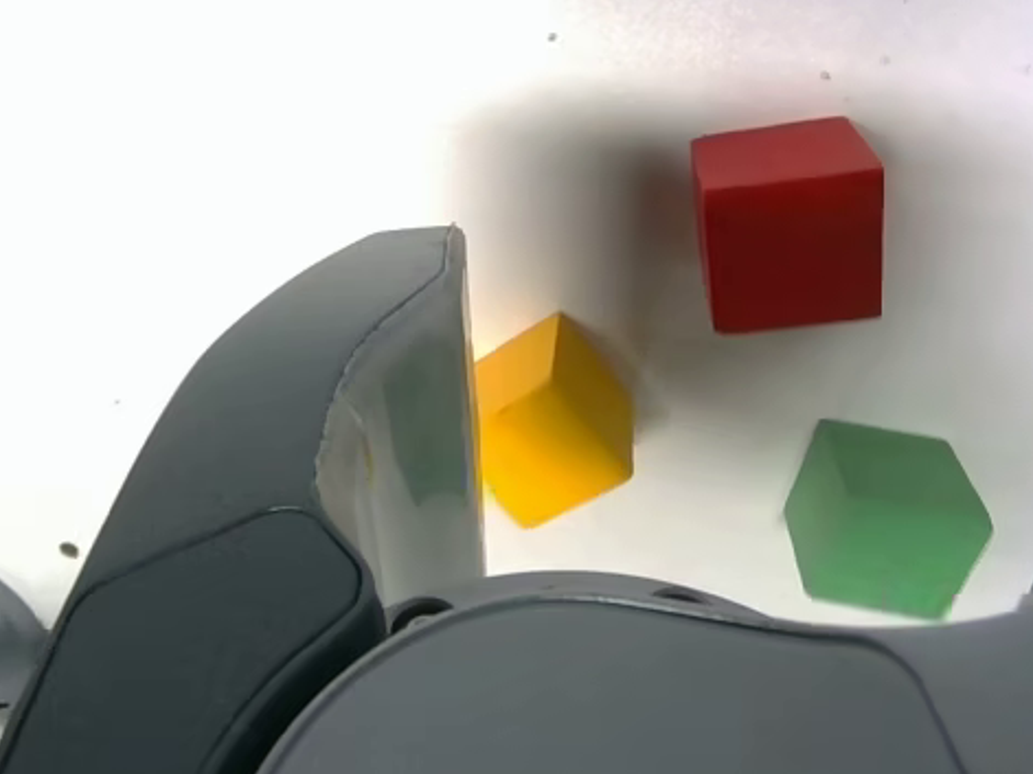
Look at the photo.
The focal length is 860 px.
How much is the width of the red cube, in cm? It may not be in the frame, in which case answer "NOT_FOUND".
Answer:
4.1
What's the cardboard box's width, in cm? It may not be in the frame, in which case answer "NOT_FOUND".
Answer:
NOT_FOUND
